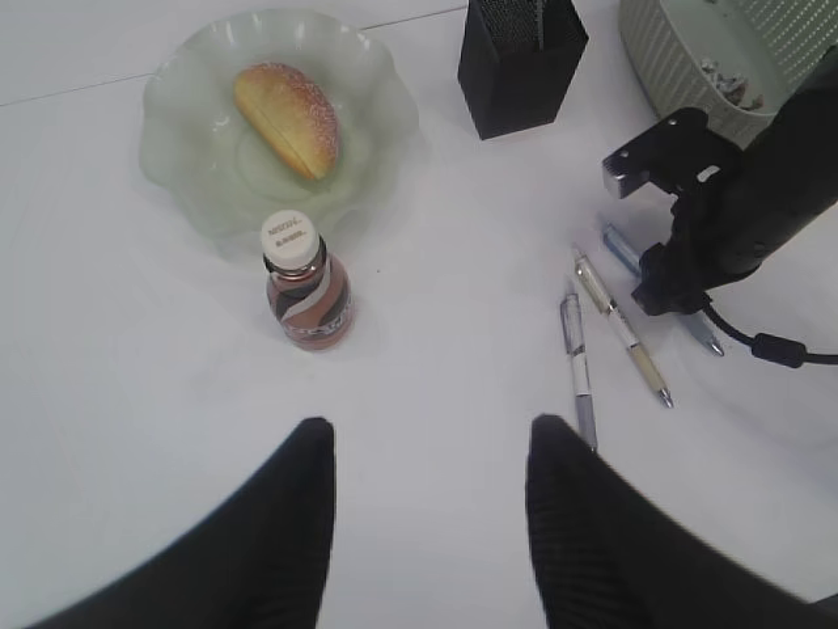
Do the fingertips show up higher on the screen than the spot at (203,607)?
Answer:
Yes
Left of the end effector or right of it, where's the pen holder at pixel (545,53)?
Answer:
Right
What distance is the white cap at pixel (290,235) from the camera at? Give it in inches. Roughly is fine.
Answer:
14 in
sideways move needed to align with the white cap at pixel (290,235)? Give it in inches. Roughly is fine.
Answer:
3 in left
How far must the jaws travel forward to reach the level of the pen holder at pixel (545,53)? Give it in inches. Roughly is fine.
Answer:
16 in
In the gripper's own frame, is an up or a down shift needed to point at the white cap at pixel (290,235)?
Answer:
Down
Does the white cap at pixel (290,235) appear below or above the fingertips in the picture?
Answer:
Above
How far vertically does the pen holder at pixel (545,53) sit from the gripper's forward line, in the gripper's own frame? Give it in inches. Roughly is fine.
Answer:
3 in up
